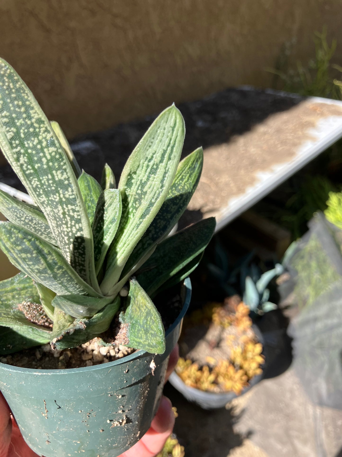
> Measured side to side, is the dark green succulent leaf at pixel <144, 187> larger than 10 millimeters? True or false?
True.
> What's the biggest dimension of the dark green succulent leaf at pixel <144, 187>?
100 millimeters.
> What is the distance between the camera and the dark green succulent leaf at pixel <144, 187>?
221 millimeters.
